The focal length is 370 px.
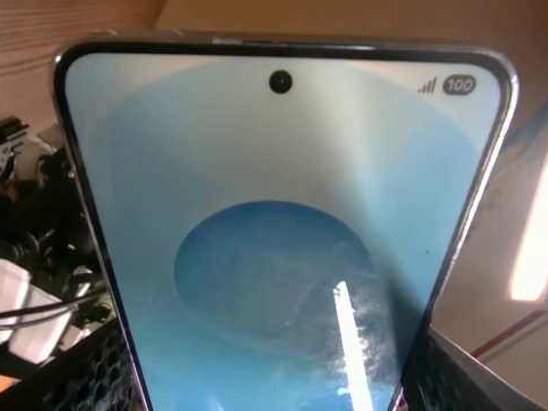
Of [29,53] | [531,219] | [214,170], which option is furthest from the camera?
[531,219]

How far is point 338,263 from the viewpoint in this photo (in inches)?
2.84

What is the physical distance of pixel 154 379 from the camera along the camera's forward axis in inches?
3.61

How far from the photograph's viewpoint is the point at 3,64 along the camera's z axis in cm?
43.4

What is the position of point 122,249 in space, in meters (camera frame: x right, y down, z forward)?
(-0.030, 0.009, 0.073)

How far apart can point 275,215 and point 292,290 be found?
19 millimetres

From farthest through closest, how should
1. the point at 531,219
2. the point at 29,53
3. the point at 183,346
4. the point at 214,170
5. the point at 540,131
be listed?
the point at 540,131, the point at 531,219, the point at 29,53, the point at 183,346, the point at 214,170

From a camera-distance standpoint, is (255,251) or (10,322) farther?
(10,322)

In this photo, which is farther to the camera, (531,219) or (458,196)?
(531,219)

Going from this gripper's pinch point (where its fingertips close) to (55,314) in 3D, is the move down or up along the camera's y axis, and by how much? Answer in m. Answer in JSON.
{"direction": "down", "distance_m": 0.107}

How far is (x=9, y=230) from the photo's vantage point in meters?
0.409

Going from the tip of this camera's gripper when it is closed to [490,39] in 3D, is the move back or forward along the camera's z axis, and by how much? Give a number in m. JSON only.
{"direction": "forward", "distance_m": 0.610}

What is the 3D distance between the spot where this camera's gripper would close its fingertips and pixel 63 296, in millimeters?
440

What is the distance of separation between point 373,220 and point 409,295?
0.020 m

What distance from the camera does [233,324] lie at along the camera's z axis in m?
0.082

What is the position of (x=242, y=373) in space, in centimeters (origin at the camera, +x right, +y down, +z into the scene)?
(-0.8, 4.1, 9.0)

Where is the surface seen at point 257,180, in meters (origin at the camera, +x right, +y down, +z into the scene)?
(-0.003, -0.004, 0.063)

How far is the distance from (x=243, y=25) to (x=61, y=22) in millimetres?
388

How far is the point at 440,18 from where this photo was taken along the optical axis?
704 mm

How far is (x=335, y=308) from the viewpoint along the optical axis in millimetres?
78

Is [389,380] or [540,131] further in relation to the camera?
[540,131]

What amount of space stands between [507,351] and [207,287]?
227.7cm

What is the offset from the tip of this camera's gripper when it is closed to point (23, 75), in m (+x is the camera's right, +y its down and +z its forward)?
(-0.329, -0.205, 0.386)

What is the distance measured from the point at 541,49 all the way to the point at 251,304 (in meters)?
0.867

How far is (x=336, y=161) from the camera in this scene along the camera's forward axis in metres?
0.061

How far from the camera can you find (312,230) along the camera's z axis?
68mm
